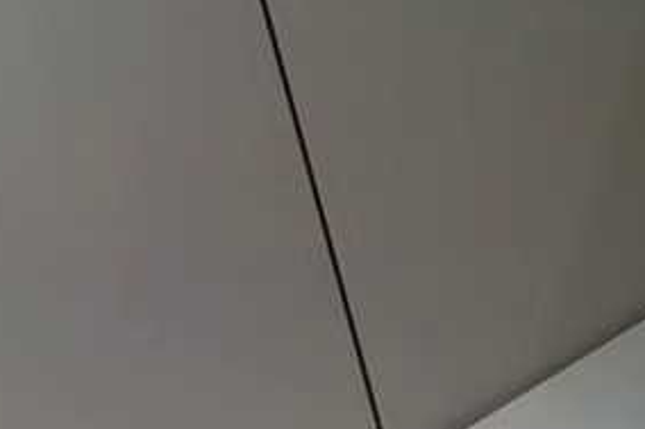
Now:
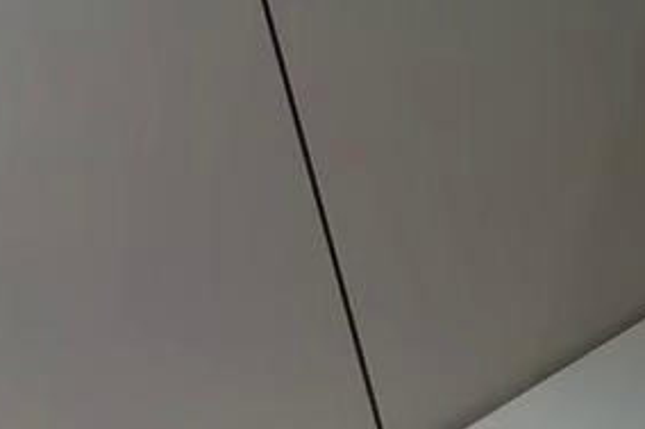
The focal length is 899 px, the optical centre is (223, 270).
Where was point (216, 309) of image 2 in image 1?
[217, 311]
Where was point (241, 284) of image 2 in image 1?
[242, 286]
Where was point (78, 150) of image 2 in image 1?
[78, 152]
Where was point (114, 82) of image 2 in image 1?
[115, 84]
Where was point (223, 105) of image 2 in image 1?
[224, 107]
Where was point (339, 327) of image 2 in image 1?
[339, 329]
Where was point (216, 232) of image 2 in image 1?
[217, 234]
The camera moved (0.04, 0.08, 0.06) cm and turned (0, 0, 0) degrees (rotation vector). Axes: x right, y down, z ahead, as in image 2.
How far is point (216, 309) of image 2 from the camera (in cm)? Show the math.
Match in image 1: (217, 311)
Lens distortion: small
Without the rotation = (217, 311) rotated by (0, 0, 0) degrees = (217, 311)
Shift in y = 311 - 309 = 2 px, too small to triangulate
Estimated depth ≈ 52.6 cm
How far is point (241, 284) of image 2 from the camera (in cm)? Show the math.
Match in image 1: (242, 286)
Lens distortion: small
Without the rotation = (242, 286) rotated by (0, 0, 0) degrees = (242, 286)
Shift in y = 286 - 284 = 2 px, too small to triangulate
Estimated depth ≈ 53.1 cm
